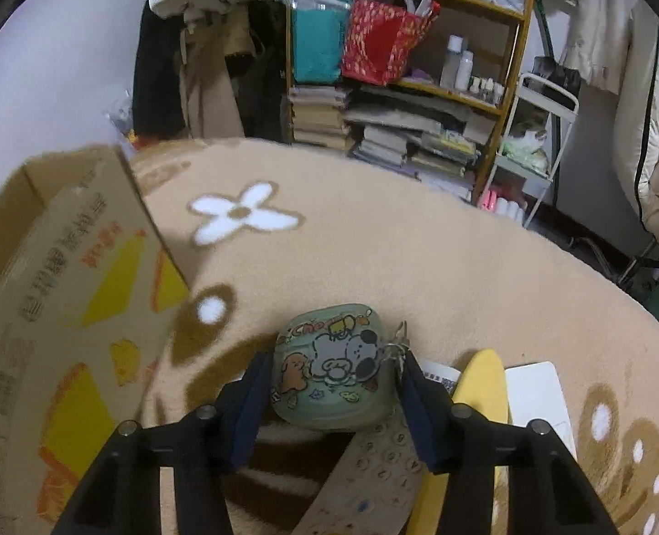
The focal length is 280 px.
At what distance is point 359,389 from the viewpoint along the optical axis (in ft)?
0.33

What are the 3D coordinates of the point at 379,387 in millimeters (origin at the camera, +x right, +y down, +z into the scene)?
(19, 46, 100)

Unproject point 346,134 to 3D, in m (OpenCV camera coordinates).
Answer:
(0.055, -0.442, 0.858)

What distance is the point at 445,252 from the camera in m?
0.21

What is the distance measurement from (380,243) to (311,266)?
0.06 m

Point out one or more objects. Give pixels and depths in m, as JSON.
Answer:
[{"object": "green cartoon case", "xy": [329, 370], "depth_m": 0.106}, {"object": "remote", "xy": [357, 492], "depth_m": 0.096}, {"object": "rug", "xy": [425, 265], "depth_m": 0.199}]

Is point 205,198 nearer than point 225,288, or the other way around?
point 225,288

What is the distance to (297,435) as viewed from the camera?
123 mm

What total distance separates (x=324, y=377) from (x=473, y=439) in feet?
0.20

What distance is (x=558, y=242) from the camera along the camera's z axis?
0.89 meters

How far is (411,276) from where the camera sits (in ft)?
0.63

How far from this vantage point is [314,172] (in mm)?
282

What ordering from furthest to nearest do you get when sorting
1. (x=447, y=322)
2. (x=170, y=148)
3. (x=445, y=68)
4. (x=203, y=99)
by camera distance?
(x=203, y=99)
(x=445, y=68)
(x=170, y=148)
(x=447, y=322)

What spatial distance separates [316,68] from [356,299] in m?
0.81

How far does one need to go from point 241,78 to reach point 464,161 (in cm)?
81.1

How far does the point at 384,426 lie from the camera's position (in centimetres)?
11.6

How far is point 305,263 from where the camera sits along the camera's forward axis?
0.636 feet

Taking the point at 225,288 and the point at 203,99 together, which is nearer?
the point at 225,288
